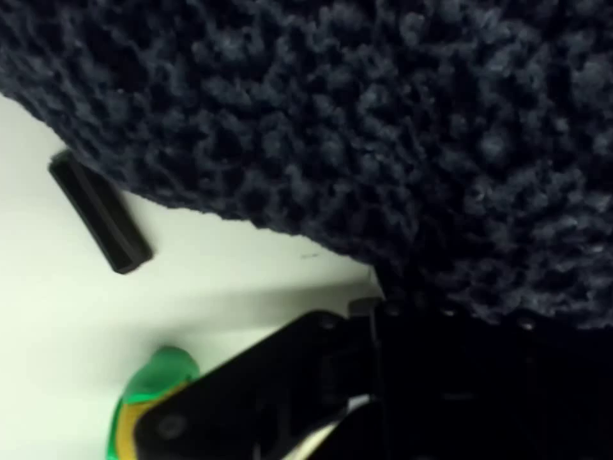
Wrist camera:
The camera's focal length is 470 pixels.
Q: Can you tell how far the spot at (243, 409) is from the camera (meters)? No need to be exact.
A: Around 0.09m
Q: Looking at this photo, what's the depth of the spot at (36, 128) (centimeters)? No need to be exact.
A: Around 24cm
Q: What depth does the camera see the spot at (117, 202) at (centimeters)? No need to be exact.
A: Around 24cm
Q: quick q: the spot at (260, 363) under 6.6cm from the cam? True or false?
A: False
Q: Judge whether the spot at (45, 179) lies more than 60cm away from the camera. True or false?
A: False
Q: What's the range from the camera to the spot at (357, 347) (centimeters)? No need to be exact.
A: Around 12cm
